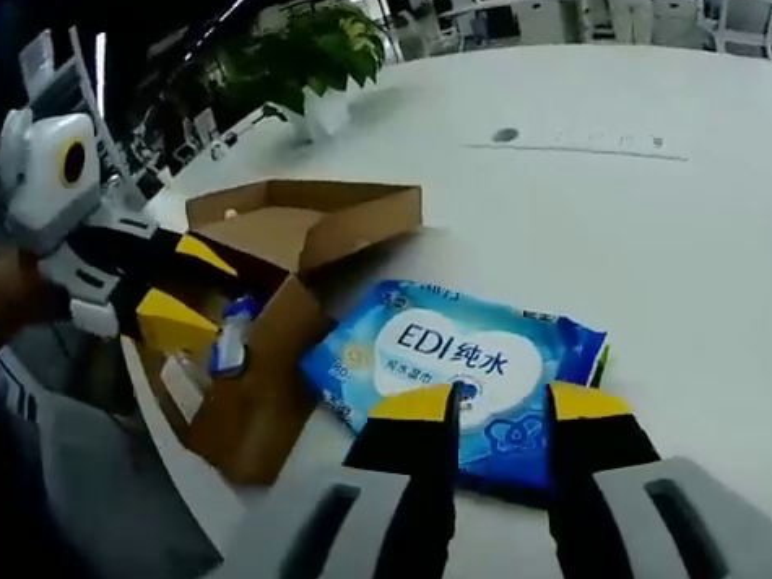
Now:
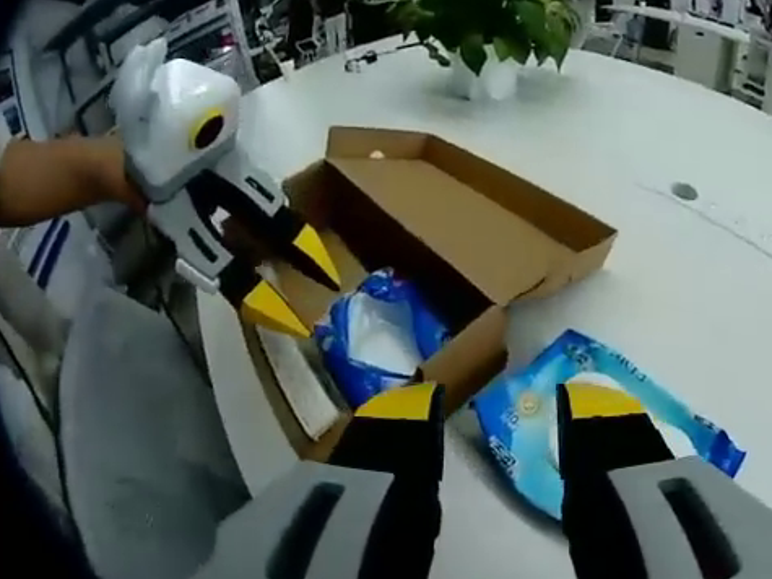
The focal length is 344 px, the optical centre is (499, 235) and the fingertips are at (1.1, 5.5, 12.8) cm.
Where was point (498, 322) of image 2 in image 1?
[301, 292]
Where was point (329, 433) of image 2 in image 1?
[198, 417]
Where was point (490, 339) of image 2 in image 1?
[299, 309]
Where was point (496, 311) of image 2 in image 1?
[294, 281]
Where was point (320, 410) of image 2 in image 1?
[195, 401]
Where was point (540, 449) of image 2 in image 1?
[368, 392]
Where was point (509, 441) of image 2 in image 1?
[340, 391]
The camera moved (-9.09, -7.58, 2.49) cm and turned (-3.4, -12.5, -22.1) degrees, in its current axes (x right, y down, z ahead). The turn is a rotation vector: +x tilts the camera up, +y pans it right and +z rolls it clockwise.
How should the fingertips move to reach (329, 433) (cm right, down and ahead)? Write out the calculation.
Same point in image 1: (198, 417)
Lens distortion: too large to triangulate
Estimated depth ≈ 16.8 cm
Right of the camera ≈ -10.6 cm
Down from the camera ≈ 12.3 cm
From the fingertips = (right, down, depth) - fingertips = (-10.6, 12.3, 16.8) - (1.1, 5.5, 12.8) = (-11.7, 6.8, 4.0) cm
Between the fingers? no
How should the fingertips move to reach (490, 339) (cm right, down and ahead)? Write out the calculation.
Same point in image 1: (299, 309)
Lens distortion: large, but it has little effect on this depth
Corrected for the turn = (299, 309) rotated by (3.4, 12.5, 22.1) degrees = (381, 223)
Disparity in y = 223 - 339 = -116 px
Pixels from centre = 223 - 235 = -12 px
Depth = (focal length · move down - pixels from centre · move ahead) / disparity = (344 · (-7.58) - (-12) · 2.49) / (-116) = (-2607.52 - (-29.88)) / (-116) = -2577.64 / (-116) = 22.2 cm
Right of the camera ≈ -0.6 cm
Down from the camera ≈ 6.9 cm
From the fingertips = (right, down, depth) - fingertips = (-0.6, 6.9, 22.2) - (1.1, 5.5, 12.8) = (-1.7, 1.4, 9.4) cm
Between the fingers? no
